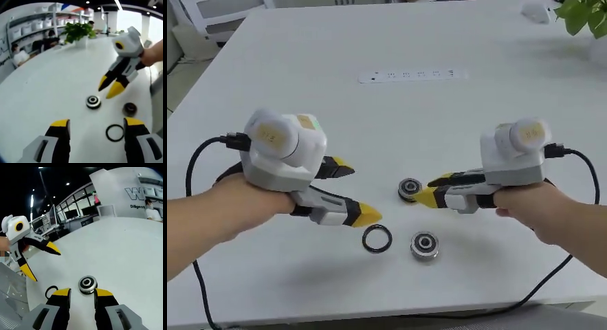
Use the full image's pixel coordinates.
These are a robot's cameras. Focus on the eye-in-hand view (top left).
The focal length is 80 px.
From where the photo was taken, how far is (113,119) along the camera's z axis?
16.9 centimetres

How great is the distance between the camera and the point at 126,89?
24.1 centimetres

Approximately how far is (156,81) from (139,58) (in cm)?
16.3

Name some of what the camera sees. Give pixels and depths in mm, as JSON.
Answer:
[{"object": "potted plant", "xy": [78, 30], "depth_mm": 632}]

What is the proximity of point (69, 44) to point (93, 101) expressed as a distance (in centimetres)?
110.7

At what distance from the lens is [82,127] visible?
0.169 m

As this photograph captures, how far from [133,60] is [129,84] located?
0.130 metres

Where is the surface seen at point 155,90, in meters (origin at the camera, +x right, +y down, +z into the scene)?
(0.287, 0.032, 0.198)

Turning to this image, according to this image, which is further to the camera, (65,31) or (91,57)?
(65,31)

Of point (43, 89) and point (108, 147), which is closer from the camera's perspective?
point (108, 147)

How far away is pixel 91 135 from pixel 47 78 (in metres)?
0.333

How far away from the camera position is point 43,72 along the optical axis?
436mm

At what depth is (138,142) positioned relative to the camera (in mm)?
38

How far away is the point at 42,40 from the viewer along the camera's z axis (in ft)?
5.521

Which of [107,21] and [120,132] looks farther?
[107,21]

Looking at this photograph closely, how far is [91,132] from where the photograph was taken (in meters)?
0.155

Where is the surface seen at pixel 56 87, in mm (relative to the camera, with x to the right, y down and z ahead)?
(-103, 22, 307)

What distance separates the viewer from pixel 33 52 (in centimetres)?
166.8
